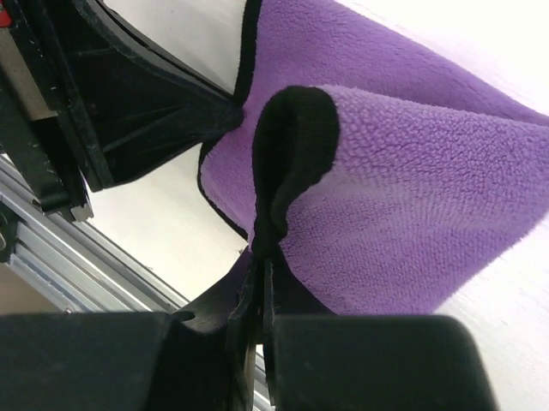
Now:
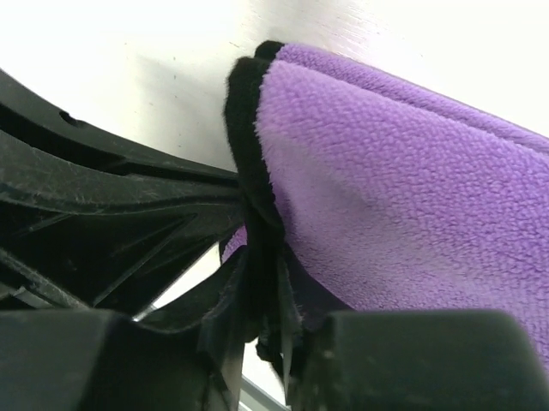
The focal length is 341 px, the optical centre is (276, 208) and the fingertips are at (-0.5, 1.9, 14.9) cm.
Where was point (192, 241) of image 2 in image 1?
[182, 133]
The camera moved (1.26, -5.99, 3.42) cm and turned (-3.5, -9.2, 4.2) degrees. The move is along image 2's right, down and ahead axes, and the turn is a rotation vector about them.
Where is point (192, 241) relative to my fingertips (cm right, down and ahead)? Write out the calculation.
Match in image 1: (182, 133)
Lens distortion: small
With the camera's turn undone = (182, 133) rotated by (3.5, 9.2, -4.2) degrees = (232, 119)
Parallax in y = 119 − 241 = -122 px
Pixels from centre = 119 − 208 = -89 px
Depth = (focal length × move down − pixels from centre × move ahead) ÷ parallax = (341 × (-5.99) − (-89) × 3.42) ÷ (-122) = (-2042.59 − (-304.38)) ÷ (-122) = -1738.21 ÷ (-122) = 14.2 cm
Right of the camera = (x − centre x) × depth ÷ focal length = (192 − 276) × 14.2 ÷ 341 = -3.5 cm
Down from the camera = (y − centre y) × depth ÷ focal length = (241 − 208) × 14.2 ÷ 341 = 1.4 cm
Offset = (right, down, depth) − fingertips = (-3.5, 1.4, 14.2) − (-0.5, 1.9, 14.9) = (-3.0, -0.5, -0.7) cm
Between the fingers? maybe
